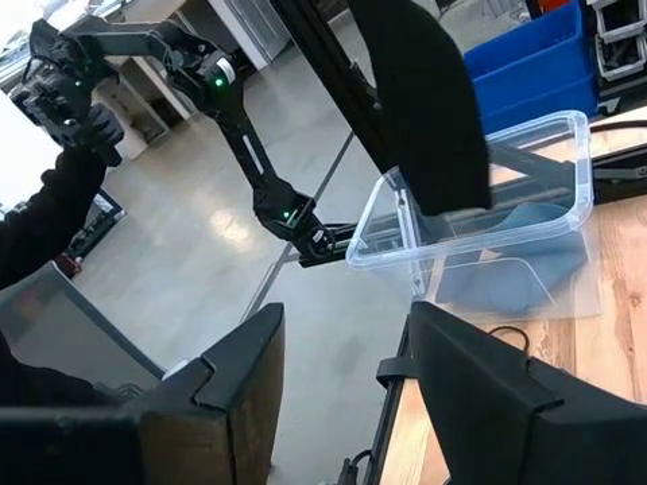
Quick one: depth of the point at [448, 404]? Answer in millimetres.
85 mm.

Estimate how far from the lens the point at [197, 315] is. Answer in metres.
2.757 m.

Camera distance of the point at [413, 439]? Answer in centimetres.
46.9 cm.

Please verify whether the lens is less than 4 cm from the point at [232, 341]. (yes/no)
No.

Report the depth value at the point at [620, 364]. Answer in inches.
16.1 in.

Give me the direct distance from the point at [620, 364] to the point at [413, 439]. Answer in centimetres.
21.3 cm.

